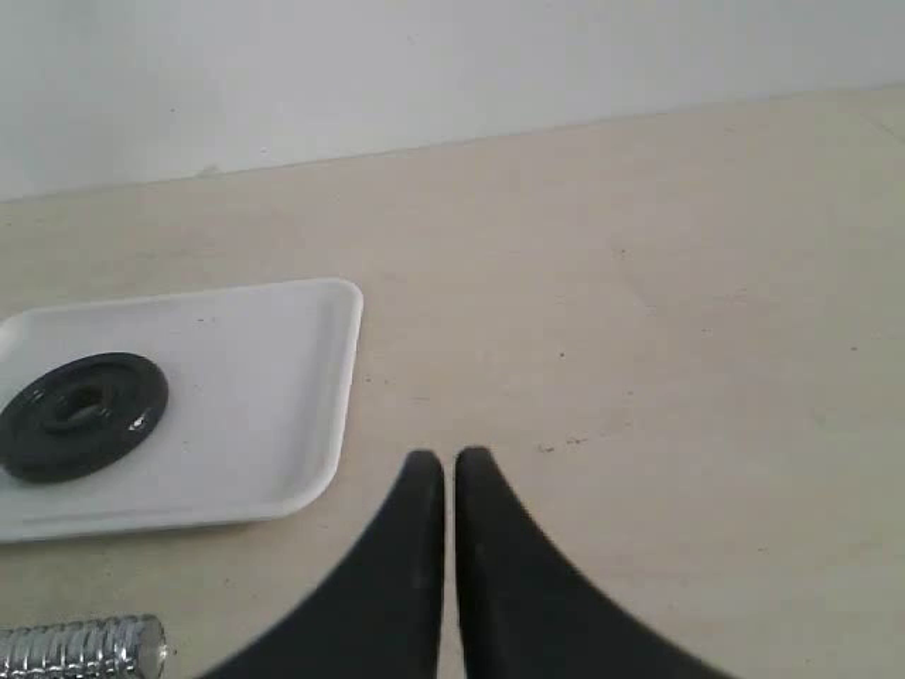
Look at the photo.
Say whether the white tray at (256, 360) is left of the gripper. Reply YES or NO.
YES.
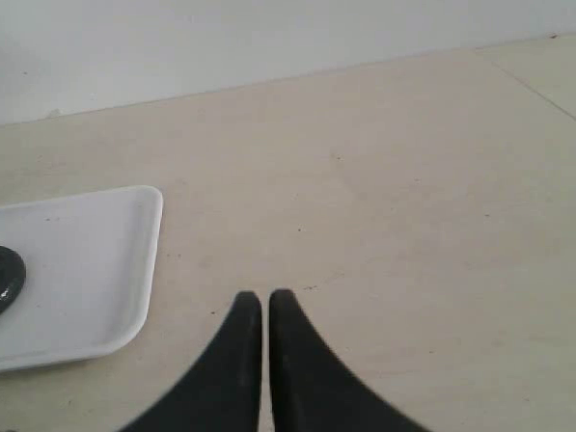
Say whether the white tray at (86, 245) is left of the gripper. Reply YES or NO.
YES.
